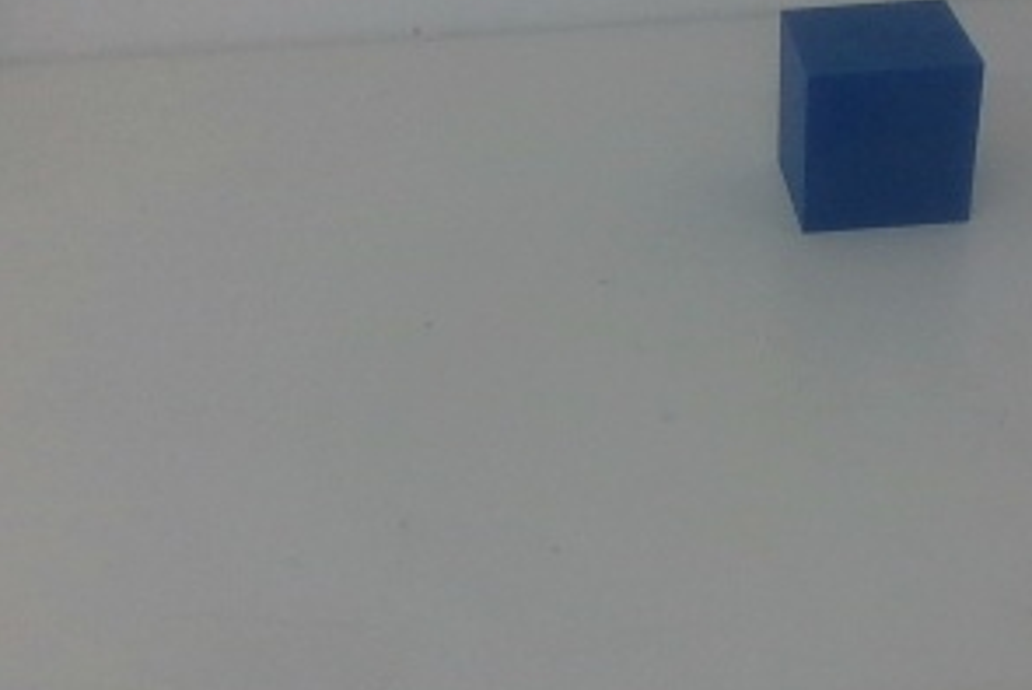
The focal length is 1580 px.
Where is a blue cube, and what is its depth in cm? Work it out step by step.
Location: (879, 57)
Endpoints: (881, 5), (881, 225)
Apparent size = 225 - 5 = 220 px
Physical size ≈ 6.4 cm
Depth = focal length × physical size / apparent size = 1580 × 6.4 / 220 = 46.0 cm
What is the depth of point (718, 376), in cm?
41.5
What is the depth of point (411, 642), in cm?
33.9
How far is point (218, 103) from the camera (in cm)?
57.5
